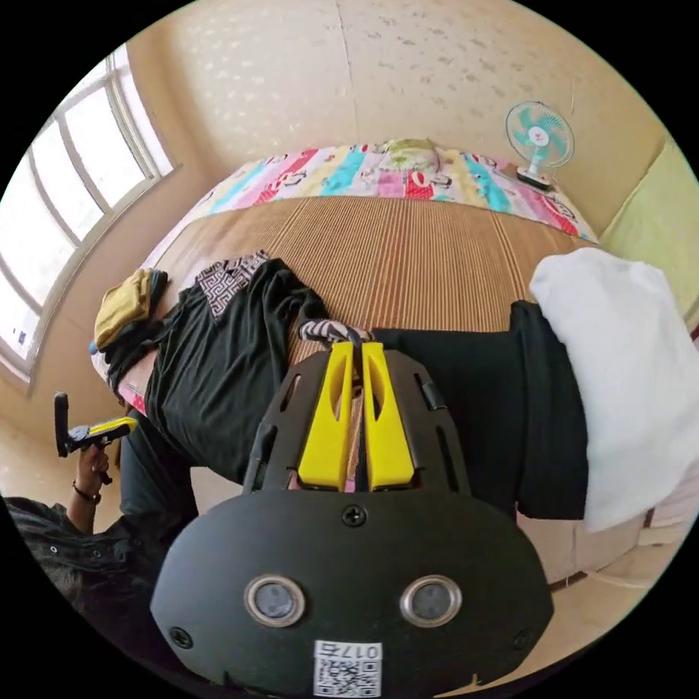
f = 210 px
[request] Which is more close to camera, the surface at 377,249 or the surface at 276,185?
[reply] the surface at 377,249
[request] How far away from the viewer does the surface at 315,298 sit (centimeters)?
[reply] ~43.5 centimeters
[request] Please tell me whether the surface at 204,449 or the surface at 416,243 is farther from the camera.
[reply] the surface at 416,243
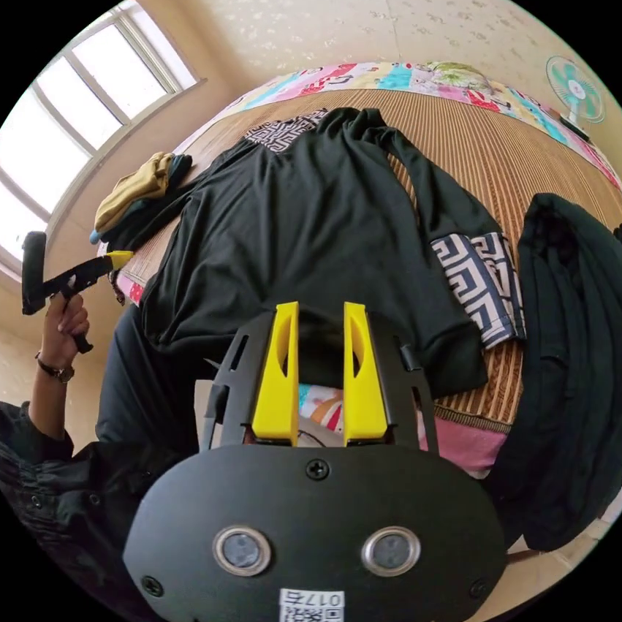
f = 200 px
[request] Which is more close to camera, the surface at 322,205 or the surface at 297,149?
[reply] the surface at 322,205
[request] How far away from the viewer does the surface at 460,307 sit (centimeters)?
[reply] ~13.9 centimeters
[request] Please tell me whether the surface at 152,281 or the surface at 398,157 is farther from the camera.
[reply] the surface at 152,281
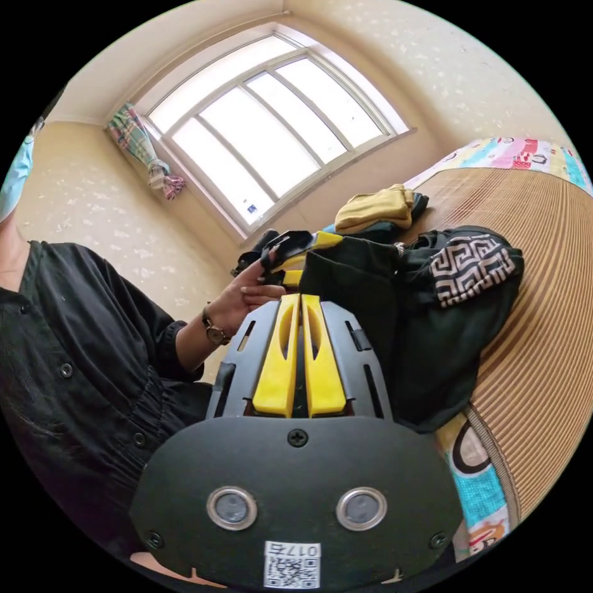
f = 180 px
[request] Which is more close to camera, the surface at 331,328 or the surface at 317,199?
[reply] the surface at 331,328
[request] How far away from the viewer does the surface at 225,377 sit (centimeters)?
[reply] ~6.7 centimeters
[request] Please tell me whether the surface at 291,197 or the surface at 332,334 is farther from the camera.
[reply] the surface at 291,197
